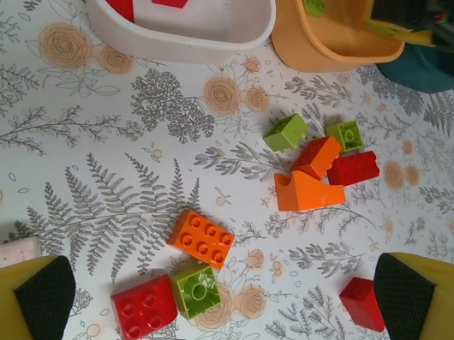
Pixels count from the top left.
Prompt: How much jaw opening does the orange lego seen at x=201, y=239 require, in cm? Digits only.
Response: 3.2

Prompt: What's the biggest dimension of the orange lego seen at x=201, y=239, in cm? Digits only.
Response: 5.1

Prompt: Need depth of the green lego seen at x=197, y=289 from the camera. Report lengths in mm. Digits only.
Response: 270

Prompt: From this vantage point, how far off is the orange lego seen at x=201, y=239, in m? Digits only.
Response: 0.275

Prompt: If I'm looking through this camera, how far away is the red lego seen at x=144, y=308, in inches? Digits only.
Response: 9.7

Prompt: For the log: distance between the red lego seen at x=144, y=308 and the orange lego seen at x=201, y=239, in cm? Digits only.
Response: 6.7

